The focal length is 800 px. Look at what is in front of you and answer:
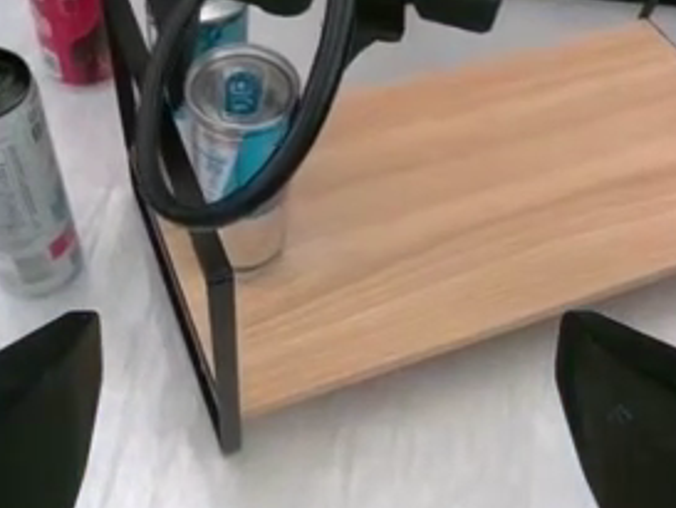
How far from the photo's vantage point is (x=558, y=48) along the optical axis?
23.71 inches

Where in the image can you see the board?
(516, 209)

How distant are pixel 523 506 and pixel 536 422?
51 mm

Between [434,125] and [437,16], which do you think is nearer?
[437,16]

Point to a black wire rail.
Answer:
[224, 340]

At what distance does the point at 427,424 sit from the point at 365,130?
19.1 centimetres

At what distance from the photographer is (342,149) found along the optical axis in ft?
1.698

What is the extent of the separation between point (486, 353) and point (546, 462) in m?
0.071

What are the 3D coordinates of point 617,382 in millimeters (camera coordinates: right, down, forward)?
(31, 14, 95)

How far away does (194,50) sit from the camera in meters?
0.354

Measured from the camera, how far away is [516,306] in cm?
46.4

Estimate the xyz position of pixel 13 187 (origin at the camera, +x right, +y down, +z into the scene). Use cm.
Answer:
(-17.0, -3.5, 40.2)

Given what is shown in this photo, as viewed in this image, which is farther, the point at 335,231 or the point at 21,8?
the point at 21,8

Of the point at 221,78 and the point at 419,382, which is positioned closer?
the point at 221,78

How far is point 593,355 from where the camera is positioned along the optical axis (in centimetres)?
10.1

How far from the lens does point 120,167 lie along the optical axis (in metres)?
0.557

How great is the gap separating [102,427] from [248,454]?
0.084 m

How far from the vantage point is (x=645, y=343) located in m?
0.097

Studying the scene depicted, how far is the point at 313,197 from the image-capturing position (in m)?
0.494
